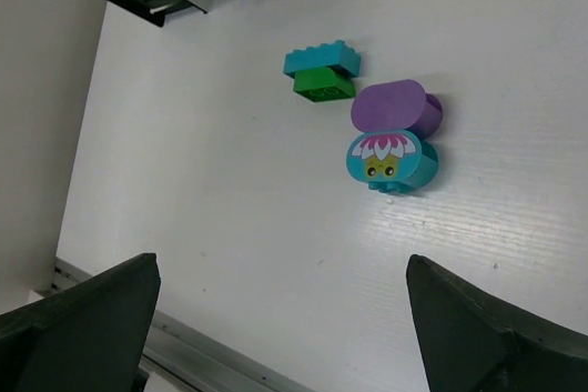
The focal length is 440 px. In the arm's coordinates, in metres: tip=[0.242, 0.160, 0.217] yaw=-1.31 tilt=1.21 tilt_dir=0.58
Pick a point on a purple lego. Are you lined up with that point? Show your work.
Purple lego: pixel (397, 106)
Where the gripper would land, going straight down: (481, 287)
Offset right in the image: about -0.036 m
Offset up in the image: about 0.131 m
Image right, in the arm's axes = (cos(yaw), sin(yaw)) = (cos(-1.31), sin(-1.31)) = (0.258, -0.966)
Image up, in the arm's axes = (-sin(yaw), cos(yaw)) = (0.966, 0.258)
Move = offset right * image right + offset up * image up = -0.036 * (0.258, -0.966) + 0.131 * (0.966, 0.258) = (0.117, 0.069) m
New position = tip + move = (0.242, 0.160) + (0.117, 0.069) = (0.359, 0.229) m
Distance to move = sqrt(0.117^2 + 0.069^2) = 0.136 m
Lined up (within 0.02 m)? 0.136 >= 0.02, so no
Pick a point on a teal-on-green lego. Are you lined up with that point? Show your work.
Teal-on-green lego: pixel (336, 56)
Where the gripper would land, going straight down: (481, 287)
Offset right in the image: about -0.087 m
Offset up in the image: about 0.192 m
Image right, in the arm's axes = (cos(yaw), sin(yaw)) = (cos(-1.31), sin(-1.31)) = (0.258, -0.966)
Image up, in the arm's axes = (-sin(yaw), cos(yaw)) = (0.966, 0.258)
Move = offset right * image right + offset up * image up = -0.087 * (0.258, -0.966) + 0.192 * (0.966, 0.258) = (0.163, 0.134) m
New position = tip + move = (0.242, 0.160) + (0.163, 0.134) = (0.405, 0.294) m
Distance to move = sqrt(0.163^2 + 0.134^2) = 0.211 m
Lined up (within 0.02 m)? 0.211 >= 0.02, so no
